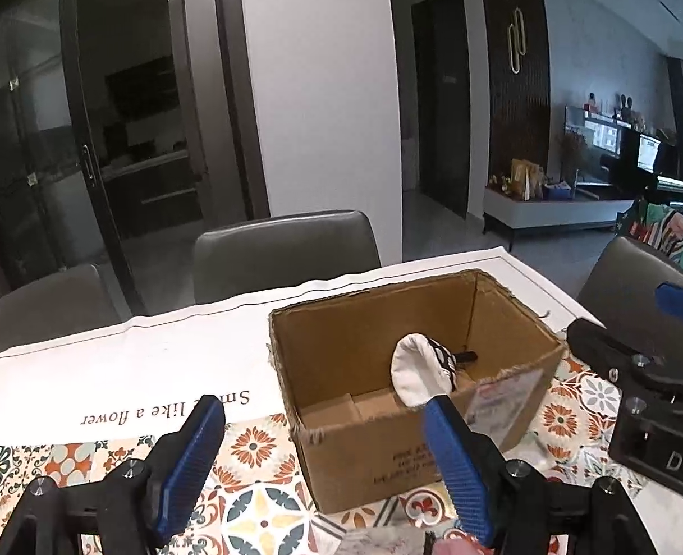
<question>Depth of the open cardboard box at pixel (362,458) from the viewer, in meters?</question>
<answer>0.223</answer>
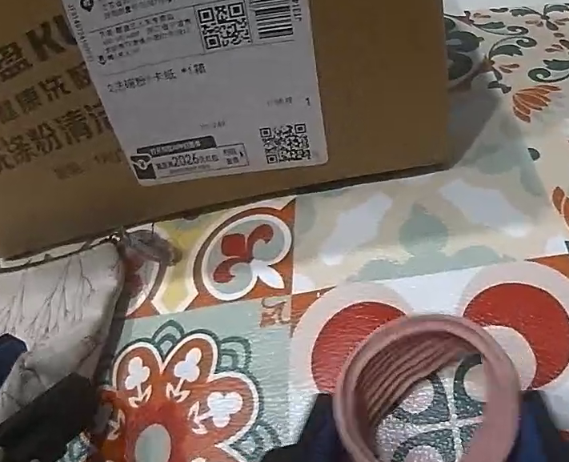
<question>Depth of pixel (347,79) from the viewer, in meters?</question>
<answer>0.147</answer>
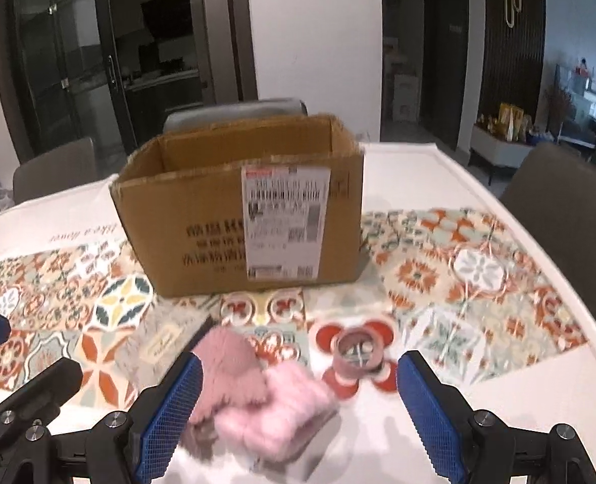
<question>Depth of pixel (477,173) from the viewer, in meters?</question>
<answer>2.204</answer>
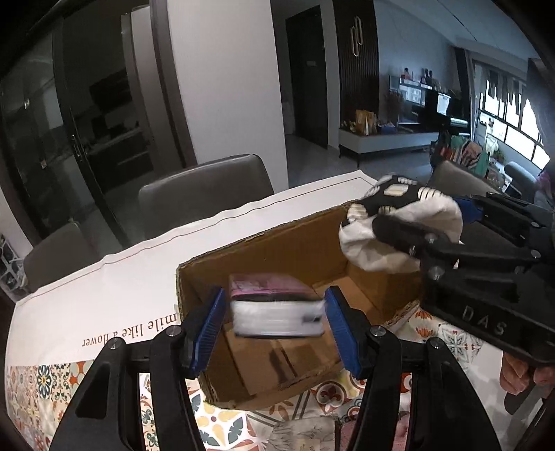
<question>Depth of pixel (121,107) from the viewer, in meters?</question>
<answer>2.095</answer>
